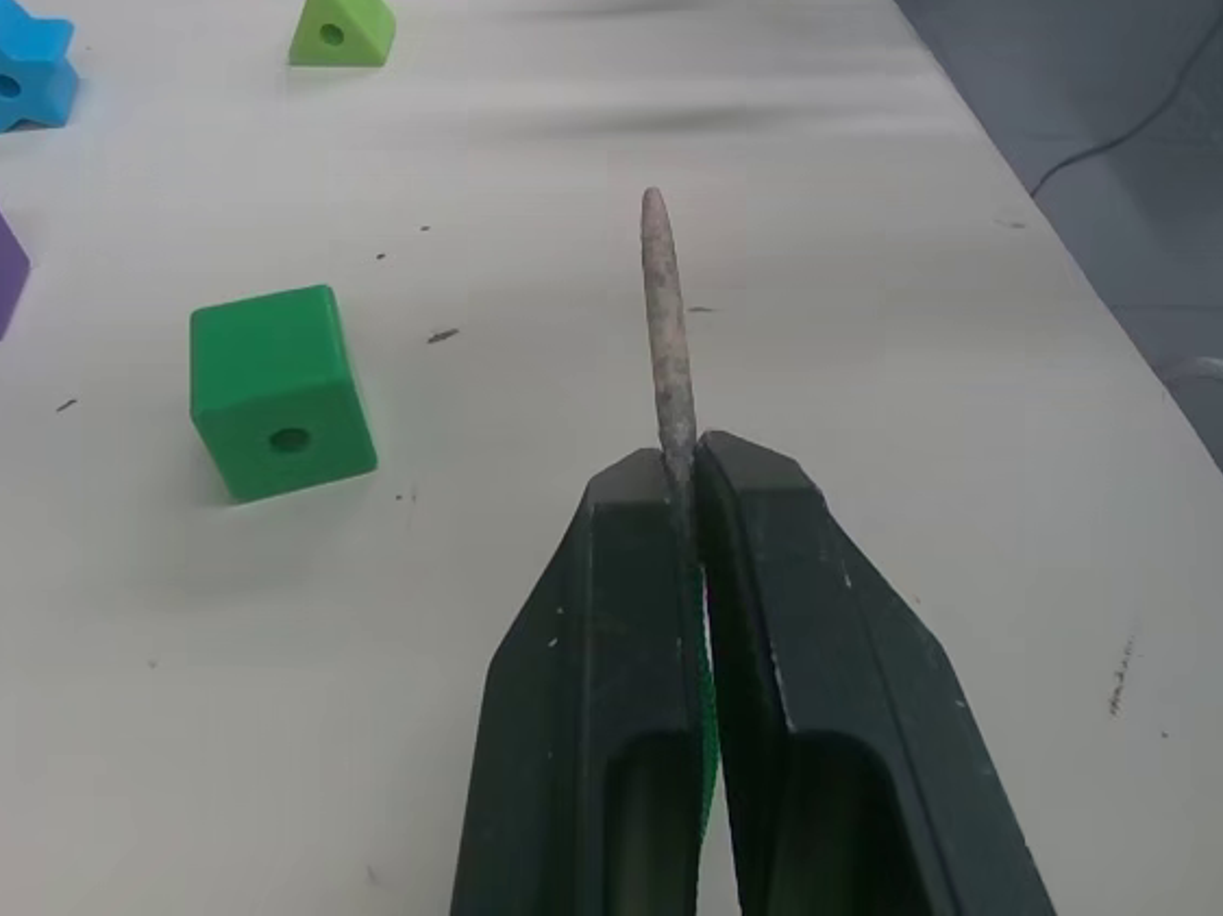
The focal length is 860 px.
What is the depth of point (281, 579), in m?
0.16
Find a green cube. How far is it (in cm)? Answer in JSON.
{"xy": [279, 390], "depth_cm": 15.5}
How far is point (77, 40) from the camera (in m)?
0.30
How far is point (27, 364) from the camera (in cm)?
19.6
